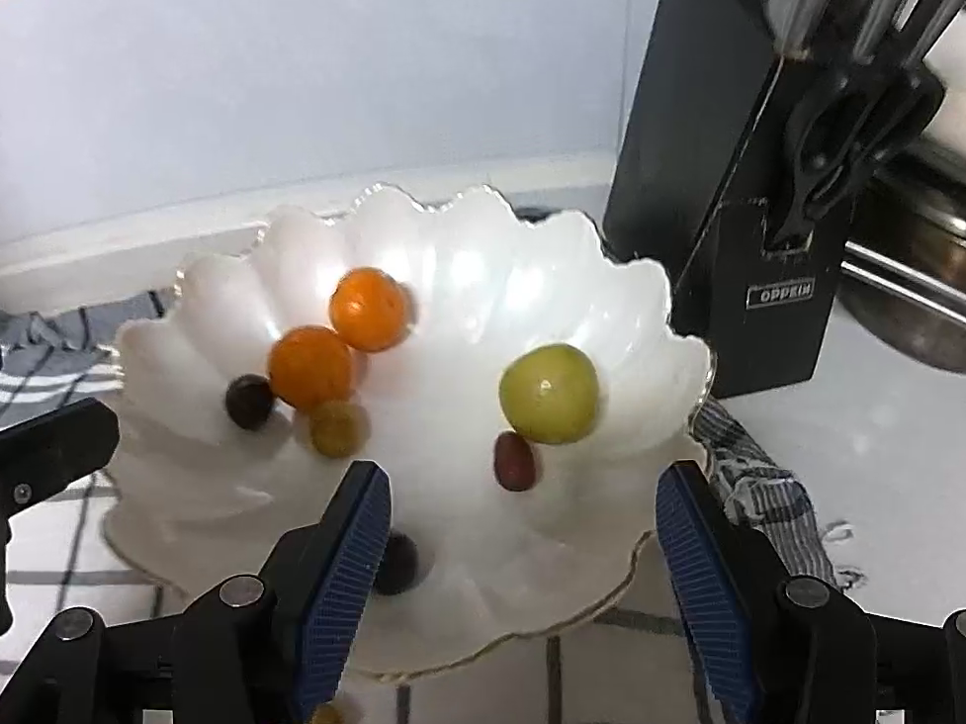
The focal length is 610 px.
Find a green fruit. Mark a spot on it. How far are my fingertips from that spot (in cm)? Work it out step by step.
Where the fingertips would meet: at (528, 477), depth: about 12.9 cm
Green fruit: at (550, 394), depth: about 27.1 cm
Forward = object depth - fingertip depth = 27.1 - 12.9 = 14.2 cm
Right of the fingertips: about 1.1 cm
Down from the fingertips: about 0.1 cm
Distance = sqrt(forward^2 + right^2 + down^2) = sqrt(14.2^2 + 1.1^2 + 0.1^2) = 14.2 cm
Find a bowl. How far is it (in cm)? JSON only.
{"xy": [209, 496], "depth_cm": 25.4}
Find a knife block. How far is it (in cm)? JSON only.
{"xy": [698, 174], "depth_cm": 26.6}
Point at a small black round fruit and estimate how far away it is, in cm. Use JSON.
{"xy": [401, 559], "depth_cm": 22.4}
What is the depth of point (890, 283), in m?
0.30
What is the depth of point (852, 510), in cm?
26.5
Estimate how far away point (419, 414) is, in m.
0.31
